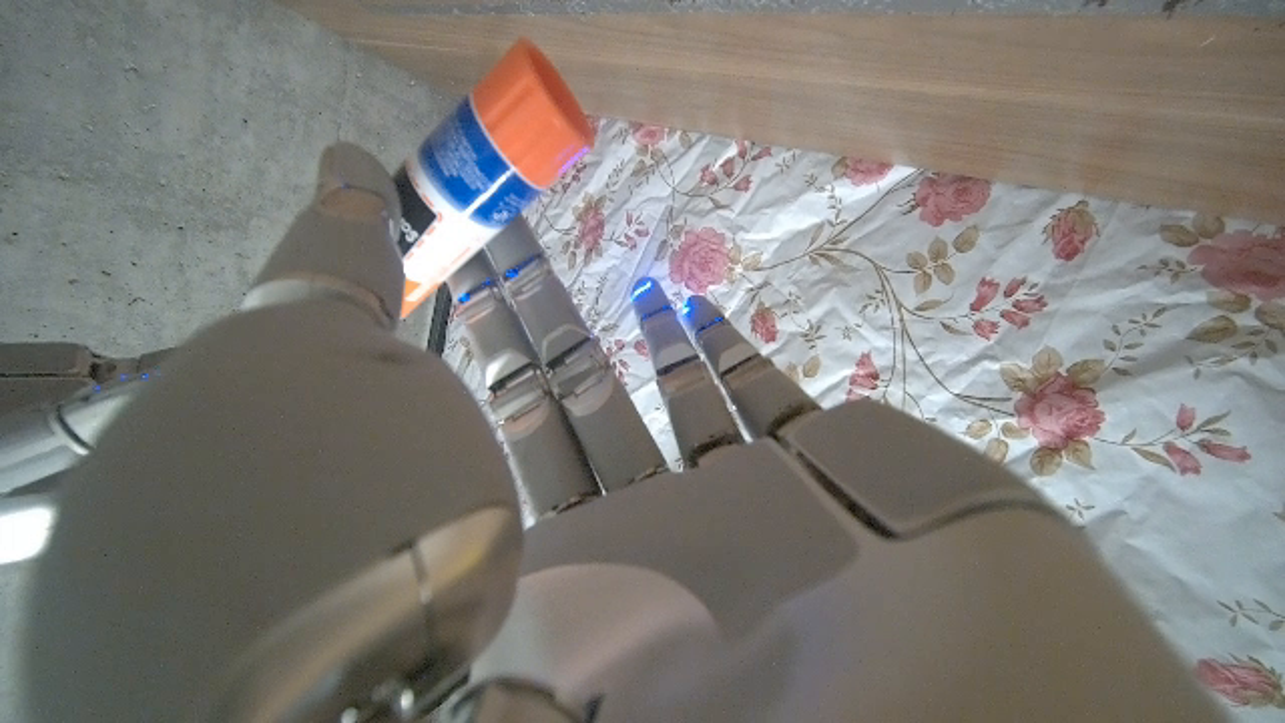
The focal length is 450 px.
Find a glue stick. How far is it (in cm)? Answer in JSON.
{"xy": [492, 157], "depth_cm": 10.2}
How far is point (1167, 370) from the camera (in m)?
0.353
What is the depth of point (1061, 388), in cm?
38.7
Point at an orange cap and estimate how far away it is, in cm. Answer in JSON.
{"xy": [533, 119], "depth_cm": 9.8}
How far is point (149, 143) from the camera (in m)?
0.563
